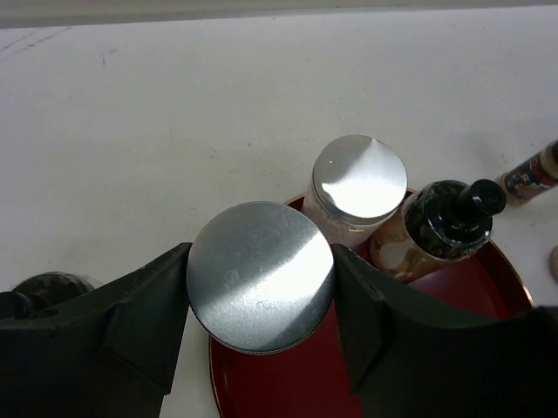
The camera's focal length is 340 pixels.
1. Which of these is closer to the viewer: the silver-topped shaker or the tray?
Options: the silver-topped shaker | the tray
the silver-topped shaker
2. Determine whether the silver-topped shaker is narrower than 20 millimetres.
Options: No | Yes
No
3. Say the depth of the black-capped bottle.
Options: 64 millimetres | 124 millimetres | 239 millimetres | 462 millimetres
239 millimetres
